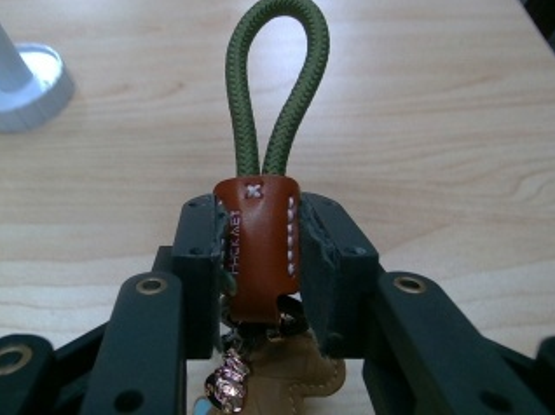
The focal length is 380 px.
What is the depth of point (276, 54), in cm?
23.4
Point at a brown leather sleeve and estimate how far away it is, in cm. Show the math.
Position in the image: (260, 250)
Edge pixels: (256, 177), (267, 323)
Apparent size = sqrt((267 - 256)^2 + (323 - 177)^2) = 146 px
Actual size ≈ 3.6 cm
Distance from the camera = focal length * actual size / apparent size = 380 * 3.6 / 146 = 9.4 cm
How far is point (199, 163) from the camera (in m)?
0.19
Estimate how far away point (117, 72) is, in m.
0.23
